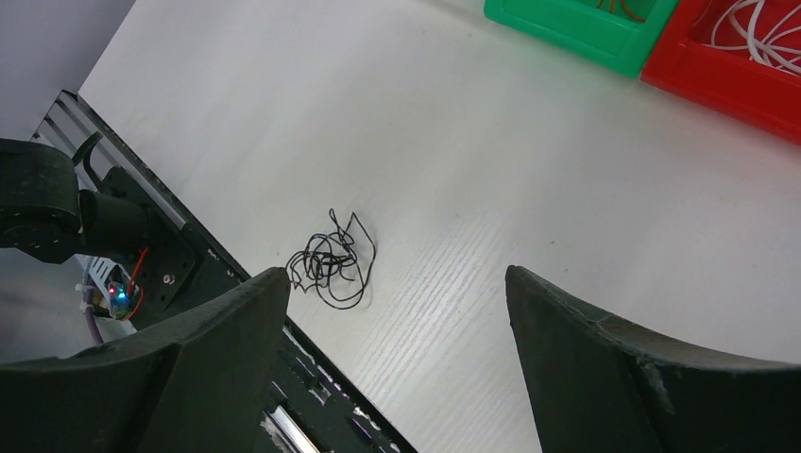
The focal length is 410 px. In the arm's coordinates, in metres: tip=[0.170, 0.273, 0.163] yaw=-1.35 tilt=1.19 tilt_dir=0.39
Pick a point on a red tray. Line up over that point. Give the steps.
Red tray: pixel (713, 75)
Spot straight below the gripper: (482, 304)
Error right in the picture ≈ 0.144 m
Error up in the picture ≈ 0.118 m
Picture right, in the arm's axes = (cos(yaw), sin(yaw)) = (cos(-1.35), sin(-1.35)) = (0.219, -0.976)
Picture up, in the arm's axes = (-sin(yaw), cos(yaw)) = (0.976, 0.219)
Move = error right × picture right + error up × picture up = 0.144 × (0.219, -0.976) + 0.118 × (0.976, 0.219) = (0.147, -0.115) m
Goal = tip + move = (0.170, 0.273) + (0.147, -0.115) = (0.317, 0.158) m
Distance to move = √(0.147² + (-0.115)²) = 0.187 m
Already lined up (within 0.02 m)? 0.187 ≥ 0.02, so no
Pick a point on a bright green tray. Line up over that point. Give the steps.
Bright green tray: pixel (602, 35)
Spot straight below the gripper: (482, 304)
Error right in the picture ≈ 0.094 m
Error up in the picture ≈ 0.161 m
Picture right, in the arm's axes = (cos(yaw), sin(yaw)) = (cos(-1.35), sin(-1.35)) = (0.219, -0.976)
Picture up, in the arm's axes = (-sin(yaw), cos(yaw)) = (0.976, 0.219)
Move = error right × picture right + error up × picture up = 0.094 × (0.219, -0.976) + 0.161 × (0.976, 0.219) = (0.178, -0.056) m
Goal = tip + move = (0.170, 0.273) + (0.178, -0.056) = (0.348, 0.217) m
Distance to move = √(0.178² + (-0.056)²) = 0.187 m
Already lined up (within 0.02 m)? 0.187 ≥ 0.02, so no
